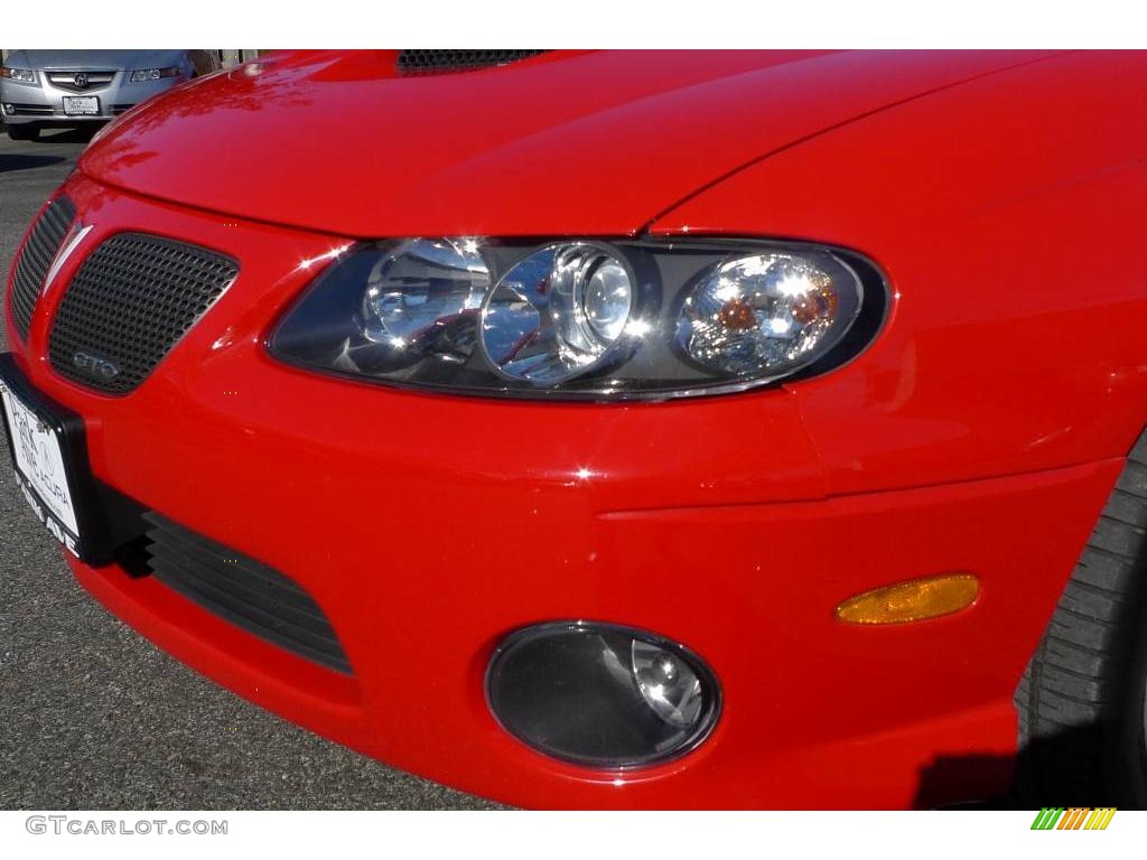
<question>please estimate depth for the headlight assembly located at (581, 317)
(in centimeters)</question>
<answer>161.3</answer>
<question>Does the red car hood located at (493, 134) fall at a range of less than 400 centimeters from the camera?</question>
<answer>Yes.</answer>
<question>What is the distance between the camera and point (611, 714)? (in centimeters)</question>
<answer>166.2</answer>
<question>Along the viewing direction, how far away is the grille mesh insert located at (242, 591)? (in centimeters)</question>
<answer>180.2</answer>
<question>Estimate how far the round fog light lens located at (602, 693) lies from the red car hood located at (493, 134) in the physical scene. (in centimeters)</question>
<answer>52.7</answer>
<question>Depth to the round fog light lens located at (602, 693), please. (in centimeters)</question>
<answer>165.7</answer>
